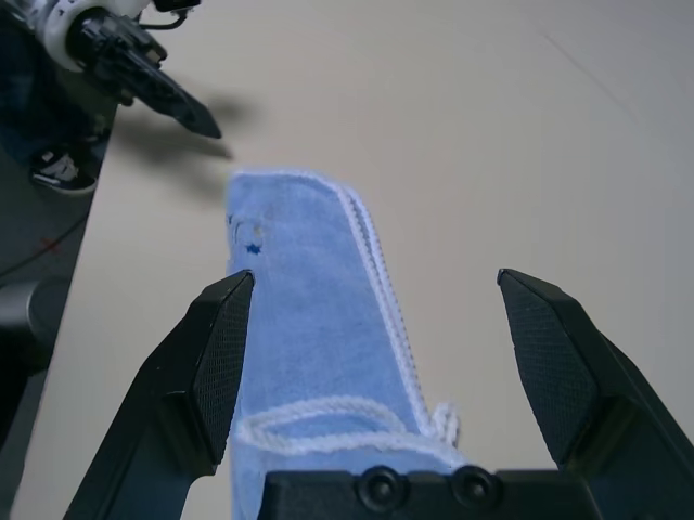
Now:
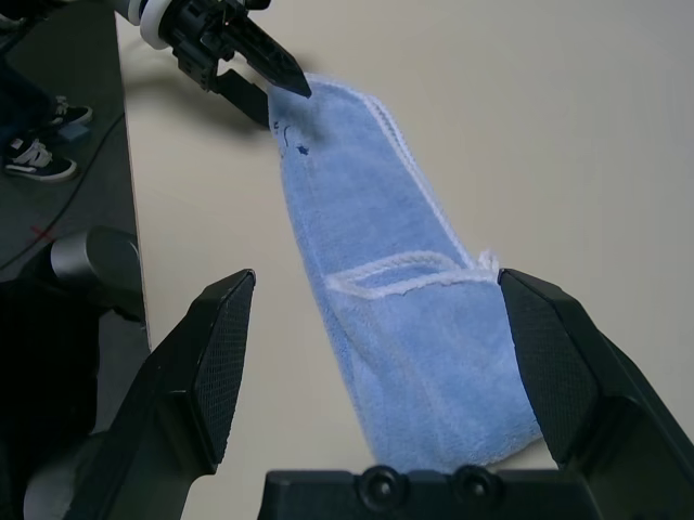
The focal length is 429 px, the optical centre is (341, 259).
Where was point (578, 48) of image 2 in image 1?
[600, 162]
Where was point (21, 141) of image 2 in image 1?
[51, 154]
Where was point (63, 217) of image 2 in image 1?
[75, 232]
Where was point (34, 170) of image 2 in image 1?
[58, 183]
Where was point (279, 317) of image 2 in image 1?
hidden
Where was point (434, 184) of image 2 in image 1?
[399, 308]
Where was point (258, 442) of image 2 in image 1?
out of view
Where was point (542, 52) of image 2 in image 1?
[558, 161]
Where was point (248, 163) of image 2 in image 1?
[201, 245]
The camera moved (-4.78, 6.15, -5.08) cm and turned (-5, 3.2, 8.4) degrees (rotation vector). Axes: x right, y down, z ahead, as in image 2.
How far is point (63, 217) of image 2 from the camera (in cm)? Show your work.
Match in image 1: (75, 232)
Lens distortion: small
Without the rotation = (75, 232) rotated by (5, -3.2, -8.4) degrees = (35, 235)
Parallax in x = 35 − 63 = -28 px
Pixels from centre = 35 − 341 = -306 px
Depth = (focal length × move right − pixels from centre × move ahead) / parallax = (429 × (-4.78) − (-306) × (-5.08)) / (-28) = (-2050.62 − 1554.48) / (-28) = -3605.1 / (-28) = 128.8 cm
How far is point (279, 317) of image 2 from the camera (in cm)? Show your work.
Match in image 1: hidden, so can't triangulate
Depth by eye ≈ 30.1 cm
